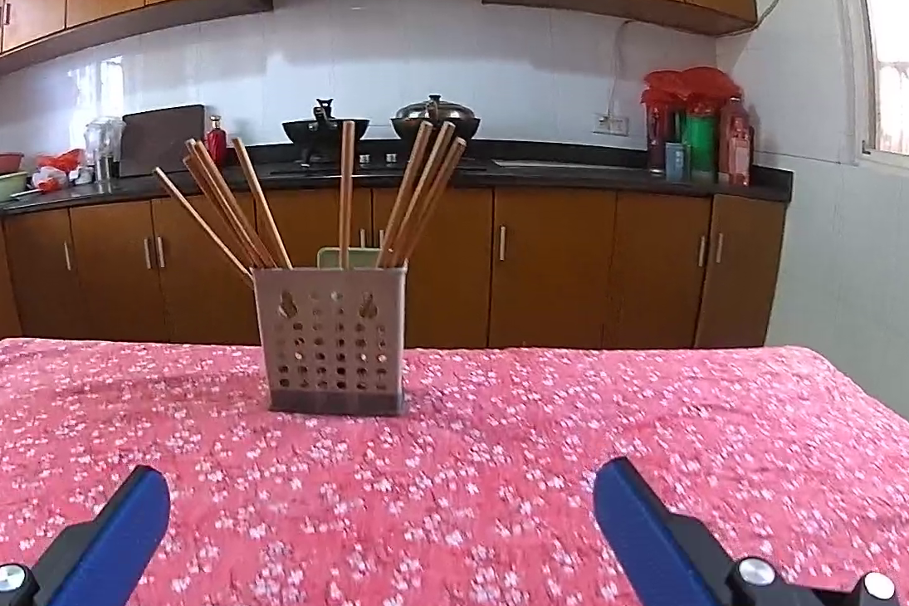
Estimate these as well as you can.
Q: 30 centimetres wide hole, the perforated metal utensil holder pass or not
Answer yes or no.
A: yes
